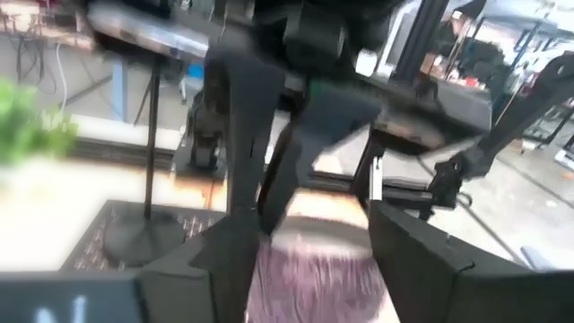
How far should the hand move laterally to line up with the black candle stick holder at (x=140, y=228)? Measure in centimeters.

left: 14.5

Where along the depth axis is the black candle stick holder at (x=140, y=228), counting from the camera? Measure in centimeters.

26.1

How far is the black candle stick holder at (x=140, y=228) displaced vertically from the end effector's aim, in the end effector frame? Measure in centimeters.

down: 8.8

